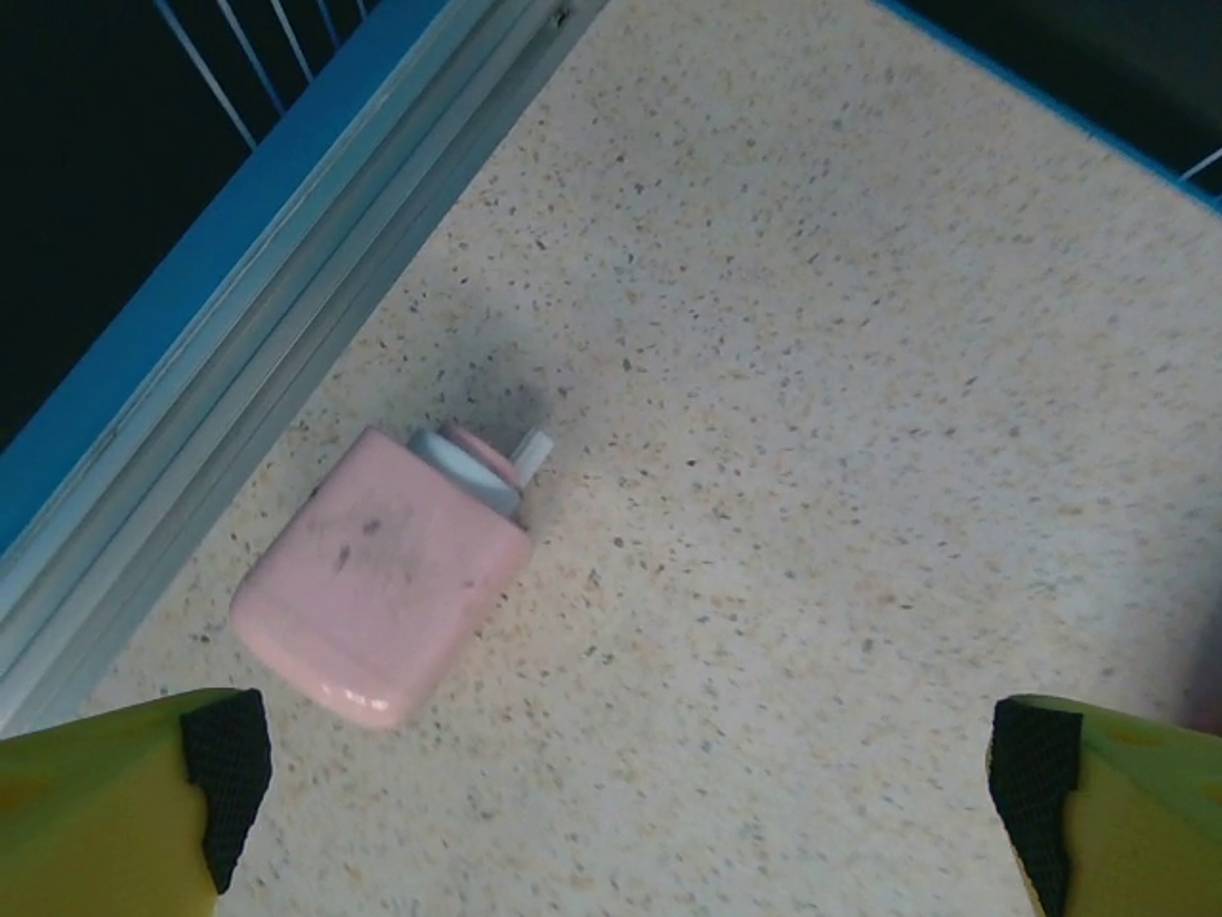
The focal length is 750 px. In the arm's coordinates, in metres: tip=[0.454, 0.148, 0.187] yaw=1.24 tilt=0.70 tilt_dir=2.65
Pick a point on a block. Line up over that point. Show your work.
Block: pixel (382, 574)
Where the gripper would land: (555, 660)
Gap right in the picture ≈ -0.046 m
Gap up in the picture ≈ 0.024 m
Picture right, in the arm's axes = (cos(yaw), sin(yaw)) = (cos(1.24), sin(1.24)) = (0.325, 0.946)
Picture up, in the arm's axes = (-sin(yaw), cos(yaw)) = (-0.946, 0.325)
Move = gap right × picture right + gap up × picture up = -0.046 × (0.325, 0.946) + 0.024 × (-0.946, 0.325) = (-0.038, -0.036) m
Target = tip + move = (0.454, 0.148) + (-0.038, -0.036) = (0.416, 0.112) m
Length of the move = √((-0.038)² + (-0.036)²) = 0.052 m
Lined up already (within 0.02 m)? 0.052 ≥ 0.02, so no
